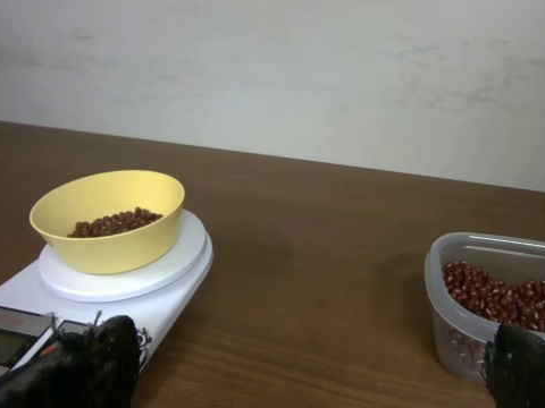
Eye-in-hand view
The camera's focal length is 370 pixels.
(1) Camera view: the bowl at <102, 194> left or right of the gripper?
Solution: Left.
(2) What's the depth to the scale at <5, 330>? Use cm.
Solution: About 27.2cm.
(3) what sideways move puts the gripper in line with the scale at <5, 330>? Use cm.
Solution: Left 23.4cm.
(4) What distance along the pointing axis separates the jaws from the bowl at <102, 194>? Use cm.
Solution: About 25.9cm.
